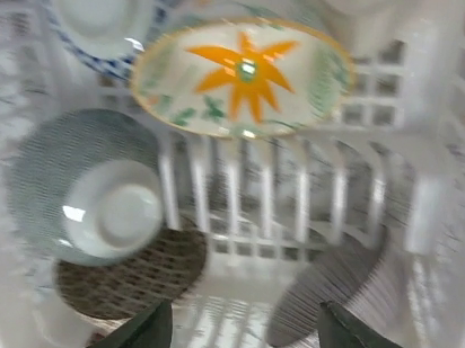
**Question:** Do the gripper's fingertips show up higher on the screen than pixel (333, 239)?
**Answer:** no

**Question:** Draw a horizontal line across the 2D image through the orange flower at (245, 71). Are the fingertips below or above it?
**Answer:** below

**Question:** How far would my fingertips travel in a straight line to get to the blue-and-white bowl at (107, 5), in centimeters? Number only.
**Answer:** 21

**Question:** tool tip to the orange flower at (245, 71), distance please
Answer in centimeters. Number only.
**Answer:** 16

